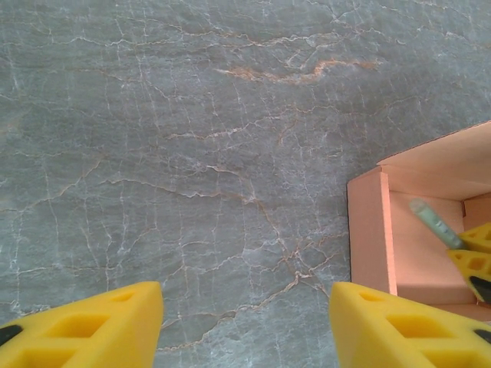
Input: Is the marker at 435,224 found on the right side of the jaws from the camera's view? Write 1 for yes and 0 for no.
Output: 1
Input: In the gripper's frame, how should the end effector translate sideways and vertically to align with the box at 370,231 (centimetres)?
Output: 9.2 centimetres to the right, 5.6 centimetres down
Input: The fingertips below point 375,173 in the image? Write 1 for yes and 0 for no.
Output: 1
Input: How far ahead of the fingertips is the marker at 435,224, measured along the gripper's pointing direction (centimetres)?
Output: 12.0 centimetres
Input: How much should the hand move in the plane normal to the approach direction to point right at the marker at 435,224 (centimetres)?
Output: 14.1 centimetres to the right, 5.1 centimetres down
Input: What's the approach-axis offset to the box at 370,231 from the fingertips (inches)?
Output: 4.7 inches
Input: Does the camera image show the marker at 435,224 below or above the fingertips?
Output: above
